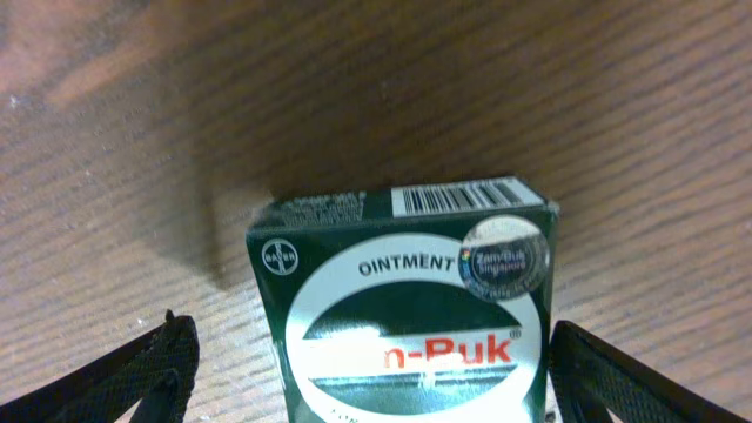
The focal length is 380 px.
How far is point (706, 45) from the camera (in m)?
0.085
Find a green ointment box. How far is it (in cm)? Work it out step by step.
Pixel: (403, 270)
Opposite edges: (263, 300), (550, 300)
Apparent span = 550 - 263 = 287 px
Real span ≈ 6.0 cm
Distance = focal length * real span / apparent span = 380 * 6.0 / 287 = 7.9 cm
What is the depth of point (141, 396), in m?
0.072
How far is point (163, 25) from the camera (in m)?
0.088
